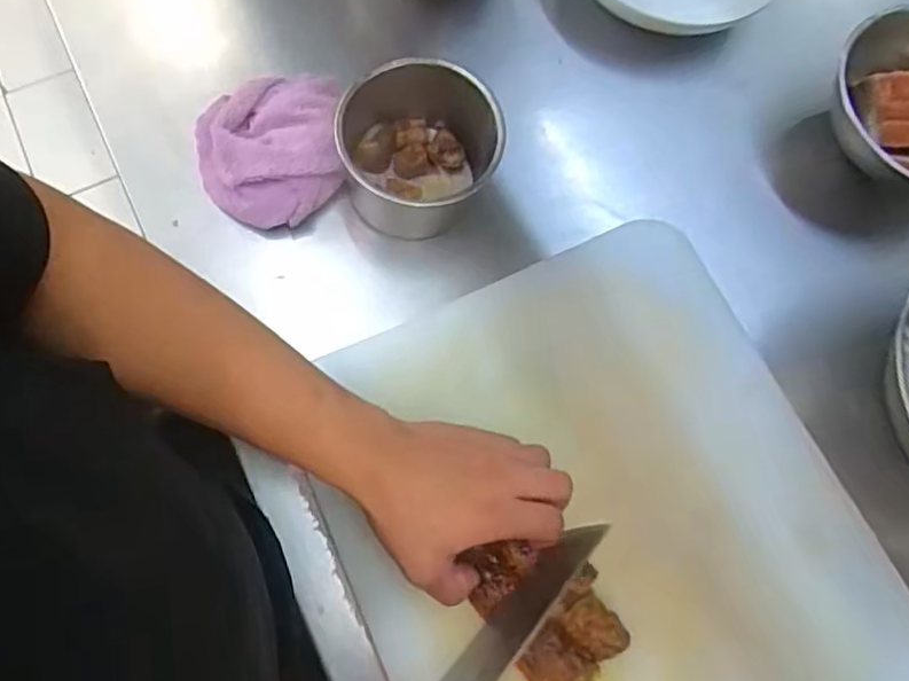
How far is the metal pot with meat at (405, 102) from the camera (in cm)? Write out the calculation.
Edge pixels: (418, 58), (418, 240)
Real size ≈ 14.5 cm
Size in pixels = 240 - 58 = 182 px
Focal length ≈ 680 px
Depth = focal length × real size / size in pixels = 680 × 14.5 / 182 = 54.2 cm
